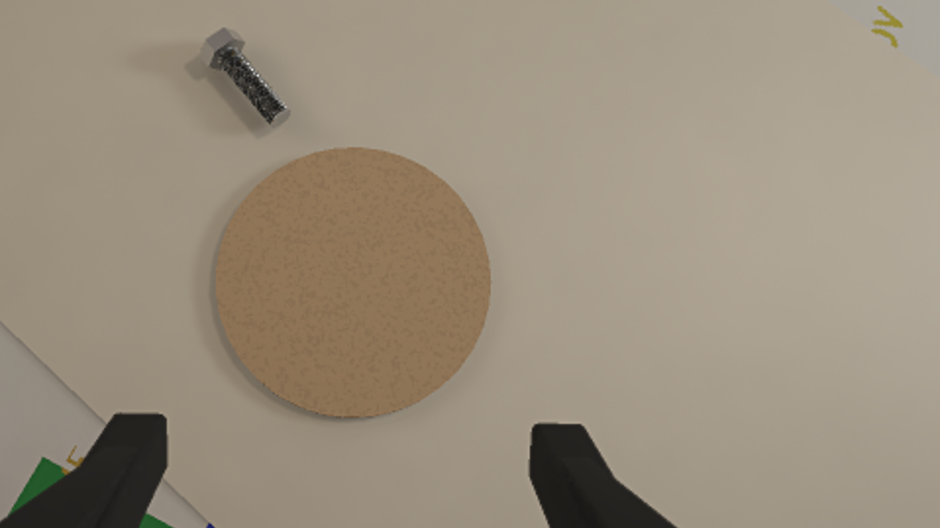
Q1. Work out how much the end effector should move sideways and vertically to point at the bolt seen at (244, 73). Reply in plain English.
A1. 1.7 in left and 2.5 in up in the gripper's own frame.

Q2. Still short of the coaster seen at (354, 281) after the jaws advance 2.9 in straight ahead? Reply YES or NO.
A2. YES

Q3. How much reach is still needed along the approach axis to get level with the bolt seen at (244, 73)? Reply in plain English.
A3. 7.1 in along the approach axis.

